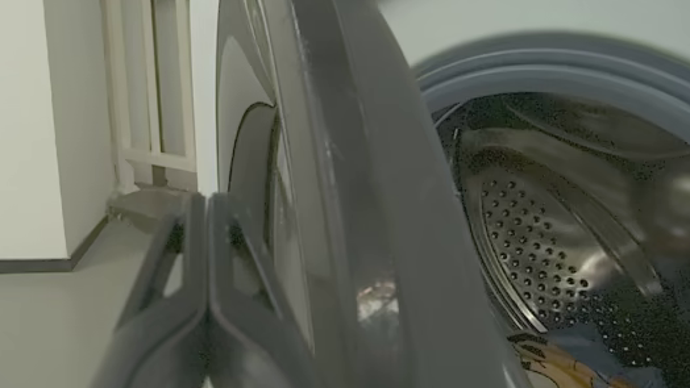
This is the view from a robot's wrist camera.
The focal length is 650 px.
Prompt: Which one is closer to the lens, the point at column 503, row 20 or the point at column 21, row 142, in this image? Return JSON.
Response: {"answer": "point at column 503, row 20"}

Prompt: What's the distance from my viewpoint to the point at column 515, row 24, in inches? Return JSON.
Response: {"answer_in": 14.8}

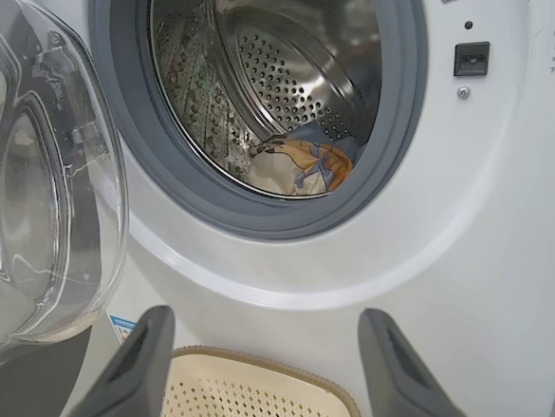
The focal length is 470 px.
Prompt: Which one is closer to the lens, the point at column 477, row 374 or the point at column 308, row 24, in this image? Return JSON.
Response: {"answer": "point at column 477, row 374"}

Prompt: What's the distance from my viewpoint to the drum seen at column 290, row 65, in inches? Return JSON.
Response: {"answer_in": 28.5}

